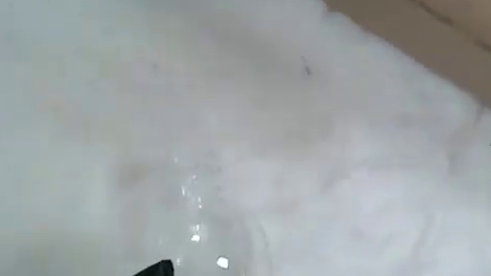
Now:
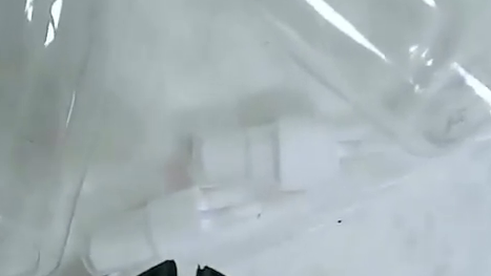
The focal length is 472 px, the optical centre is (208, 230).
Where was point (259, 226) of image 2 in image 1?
out of view
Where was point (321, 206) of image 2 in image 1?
out of view
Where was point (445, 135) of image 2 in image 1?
out of view
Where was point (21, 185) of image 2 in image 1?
out of view
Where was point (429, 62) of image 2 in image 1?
out of view
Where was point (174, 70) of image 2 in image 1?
out of view
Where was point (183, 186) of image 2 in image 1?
out of view
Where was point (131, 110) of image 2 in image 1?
out of view
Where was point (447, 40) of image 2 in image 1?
out of view
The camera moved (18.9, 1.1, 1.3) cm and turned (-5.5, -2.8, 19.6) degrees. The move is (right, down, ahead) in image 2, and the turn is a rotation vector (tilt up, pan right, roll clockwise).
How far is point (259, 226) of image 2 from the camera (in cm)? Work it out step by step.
Same point in image 1: out of view, so can't triangulate
Depth by eye: about 16.7 cm
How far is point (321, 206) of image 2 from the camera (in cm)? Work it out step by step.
Same point in image 1: out of view, so can't triangulate
Depth by eye: about 16.5 cm
